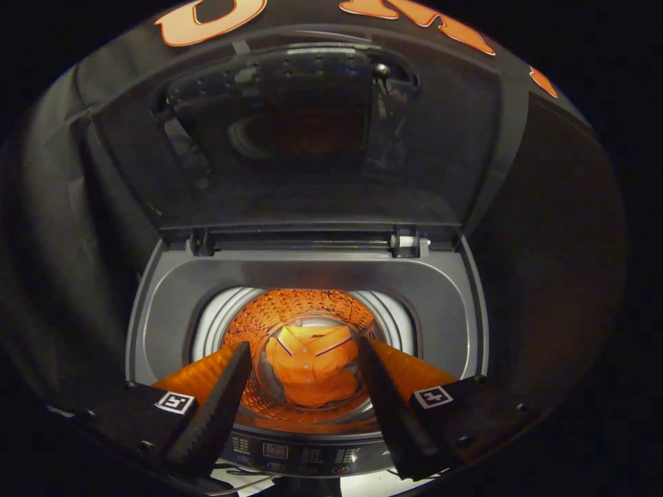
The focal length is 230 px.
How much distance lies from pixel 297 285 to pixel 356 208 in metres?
0.125

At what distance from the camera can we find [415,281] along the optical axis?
0.741ft

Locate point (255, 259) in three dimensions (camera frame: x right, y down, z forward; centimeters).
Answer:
(-7.6, 1.3, 22.0)

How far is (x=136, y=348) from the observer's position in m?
0.148

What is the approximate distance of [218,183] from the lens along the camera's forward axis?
0.611 ft

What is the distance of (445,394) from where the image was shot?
0.067 meters

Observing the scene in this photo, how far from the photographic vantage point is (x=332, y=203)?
204 mm

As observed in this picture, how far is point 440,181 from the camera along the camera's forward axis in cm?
18.7

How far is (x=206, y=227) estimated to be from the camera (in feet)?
0.715

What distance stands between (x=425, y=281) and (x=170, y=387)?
23.3 cm

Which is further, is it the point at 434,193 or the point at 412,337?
the point at 412,337

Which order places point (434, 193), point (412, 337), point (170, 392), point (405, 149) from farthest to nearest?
point (412, 337) > point (434, 193) > point (405, 149) > point (170, 392)

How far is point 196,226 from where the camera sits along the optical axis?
21.6 cm

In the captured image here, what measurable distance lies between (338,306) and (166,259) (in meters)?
0.218

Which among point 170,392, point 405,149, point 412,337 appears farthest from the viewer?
point 412,337

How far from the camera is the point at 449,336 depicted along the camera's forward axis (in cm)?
18.6

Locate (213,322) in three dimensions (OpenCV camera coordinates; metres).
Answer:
(-0.148, 0.109, 0.246)

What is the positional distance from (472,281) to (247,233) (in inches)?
9.48

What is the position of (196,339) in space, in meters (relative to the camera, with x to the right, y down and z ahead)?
(-0.170, 0.135, 0.230)

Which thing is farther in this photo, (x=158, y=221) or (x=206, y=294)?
(x=206, y=294)

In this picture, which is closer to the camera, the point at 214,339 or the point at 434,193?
the point at 434,193

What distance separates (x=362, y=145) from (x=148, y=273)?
0.892 ft

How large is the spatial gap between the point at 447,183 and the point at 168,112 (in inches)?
10.26
